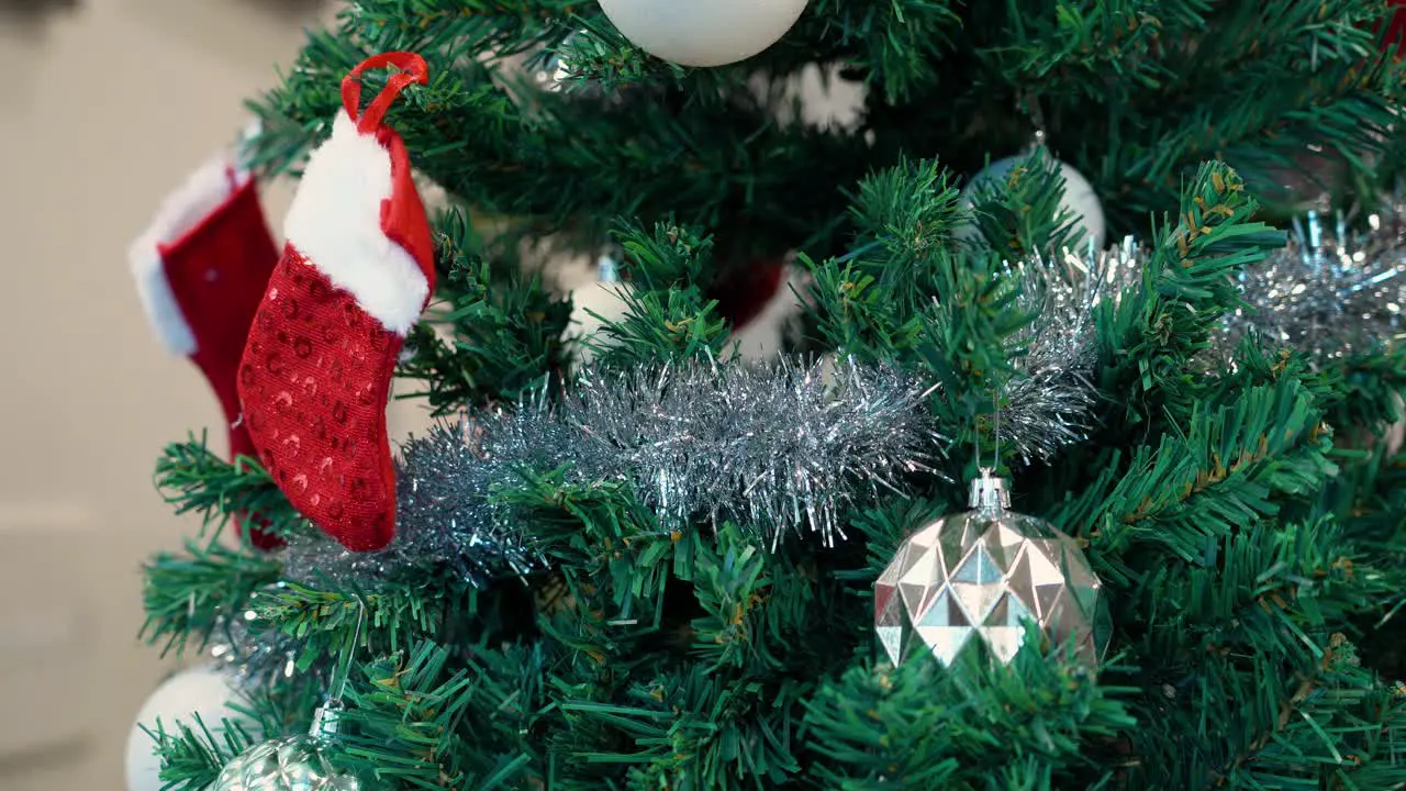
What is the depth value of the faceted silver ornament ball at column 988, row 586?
Roughly 483 mm.

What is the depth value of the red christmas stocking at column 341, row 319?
Roughly 571 mm.

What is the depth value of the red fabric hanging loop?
Roughly 562 mm.

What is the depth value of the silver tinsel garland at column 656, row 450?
Roughly 535 mm.

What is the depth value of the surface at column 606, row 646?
Roughly 537 mm.

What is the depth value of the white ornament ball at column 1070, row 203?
Roughly 612 mm.

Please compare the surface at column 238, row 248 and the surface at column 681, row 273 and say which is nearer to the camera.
The surface at column 681, row 273 sits closer.

